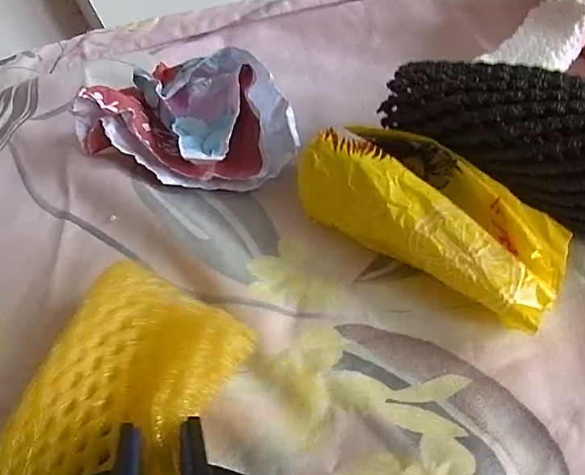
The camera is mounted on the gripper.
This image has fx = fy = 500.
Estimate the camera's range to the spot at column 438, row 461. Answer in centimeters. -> 12 cm
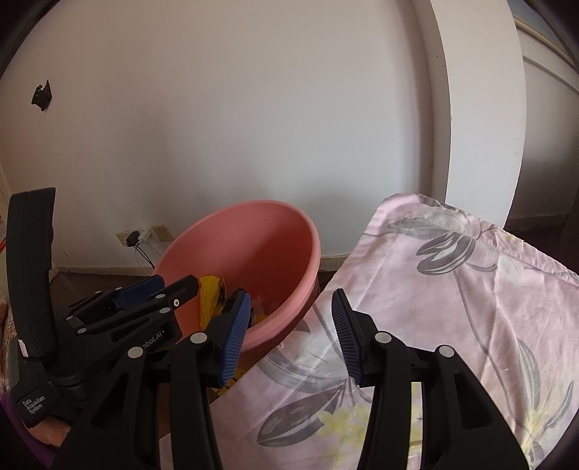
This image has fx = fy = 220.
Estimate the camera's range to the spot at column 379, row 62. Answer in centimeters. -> 37 cm
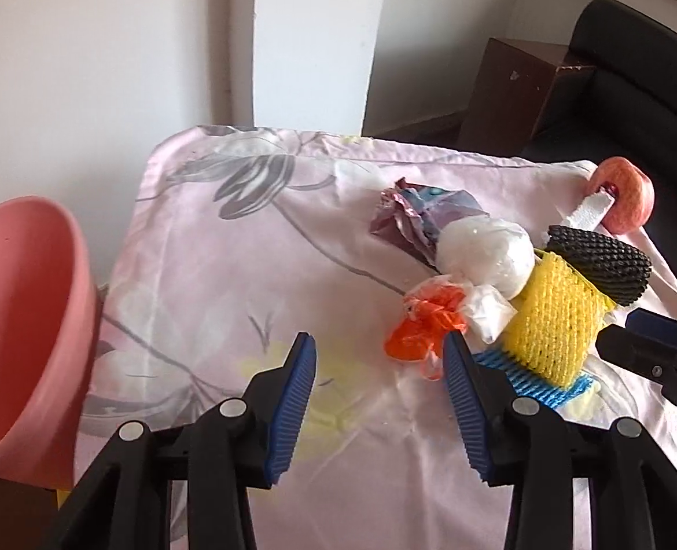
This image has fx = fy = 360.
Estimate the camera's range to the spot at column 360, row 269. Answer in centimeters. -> 24 cm
